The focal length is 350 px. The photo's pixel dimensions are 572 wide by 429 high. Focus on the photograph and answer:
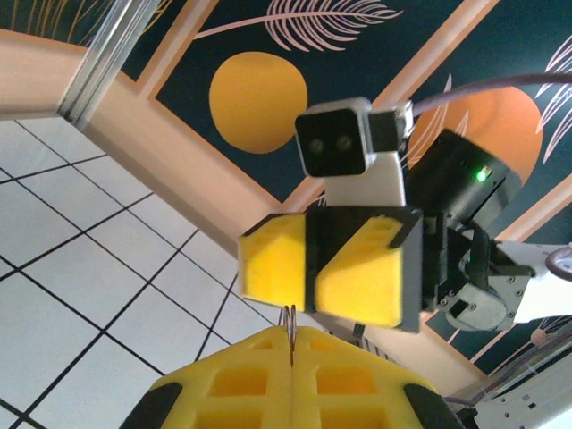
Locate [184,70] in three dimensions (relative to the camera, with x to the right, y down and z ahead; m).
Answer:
(-0.178, -0.262, 0.629)

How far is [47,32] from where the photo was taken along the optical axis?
0.495 m

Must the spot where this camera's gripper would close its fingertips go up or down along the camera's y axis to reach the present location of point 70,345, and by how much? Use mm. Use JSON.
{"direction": "down", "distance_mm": 83}

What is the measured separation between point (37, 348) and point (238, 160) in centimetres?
45.1

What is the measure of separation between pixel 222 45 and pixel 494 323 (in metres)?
0.575

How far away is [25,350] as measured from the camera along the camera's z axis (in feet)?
0.952

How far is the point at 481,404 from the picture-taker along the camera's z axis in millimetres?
448

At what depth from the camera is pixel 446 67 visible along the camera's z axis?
587 millimetres

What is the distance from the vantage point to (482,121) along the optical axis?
0.610 metres

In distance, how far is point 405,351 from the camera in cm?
76.7

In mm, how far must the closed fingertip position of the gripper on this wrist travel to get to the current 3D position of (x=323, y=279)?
50

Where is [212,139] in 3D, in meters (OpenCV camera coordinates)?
(-0.135, -0.144, 0.665)

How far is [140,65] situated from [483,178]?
0.606m

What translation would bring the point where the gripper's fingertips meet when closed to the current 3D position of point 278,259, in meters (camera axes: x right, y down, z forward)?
(-0.004, -0.012, 0.089)

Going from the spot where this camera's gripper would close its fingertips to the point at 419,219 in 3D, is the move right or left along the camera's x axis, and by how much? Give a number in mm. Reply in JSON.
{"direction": "right", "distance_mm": 64}

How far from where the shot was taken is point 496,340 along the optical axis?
74.1 centimetres

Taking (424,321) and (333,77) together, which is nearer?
(333,77)

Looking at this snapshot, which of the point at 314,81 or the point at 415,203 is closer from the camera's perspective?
the point at 415,203

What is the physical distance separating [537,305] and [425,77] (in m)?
0.434

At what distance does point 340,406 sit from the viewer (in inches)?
2.31

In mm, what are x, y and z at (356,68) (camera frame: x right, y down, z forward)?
(123, -253, 602)

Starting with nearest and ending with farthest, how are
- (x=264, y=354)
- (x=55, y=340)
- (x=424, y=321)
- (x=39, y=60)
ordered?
(x=264, y=354), (x=55, y=340), (x=39, y=60), (x=424, y=321)

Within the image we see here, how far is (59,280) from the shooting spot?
0.361m

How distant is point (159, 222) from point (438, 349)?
2.068 feet

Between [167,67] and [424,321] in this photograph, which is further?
[424,321]

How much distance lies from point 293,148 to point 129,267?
1.168 feet

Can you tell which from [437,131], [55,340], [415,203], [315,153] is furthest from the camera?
[437,131]
